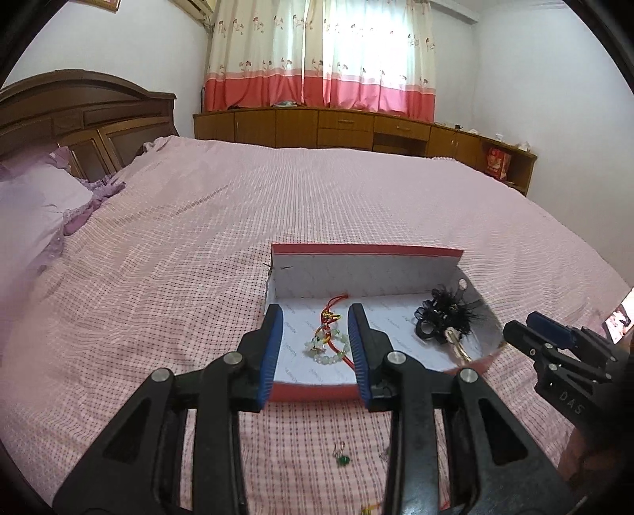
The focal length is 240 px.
[request] Give me the direct distance from the red cardboard box near <317, 392> to point <352, 247>. Measure in cm. A rough figure will do.
[reply] 18cm.
[request] Give the 3D distance separating point <243, 102> and the pink checked bedspread near <198, 238>. Measure in cm. A rough figure will do.
[reply] 207cm.
[request] So how far away from us is the pink checked bedspread near <198, 238> in this picture? Measure in cm. A rough figure will do.
[reply] 44cm.
[request] Need to know the nearer one: point <425, 414> or the red cardboard box near <317, 392>.
[reply] Point <425, 414>.
[request] From the camera, how far is the black feathered hair clip near <446, 317>? Measure in cm. A rough figure will do.
[reply] 27cm.
[request] Which is at less depth: the small green-stone earring near <342, 458> or point <243, 102>?
[reply] The small green-stone earring near <342, 458>.
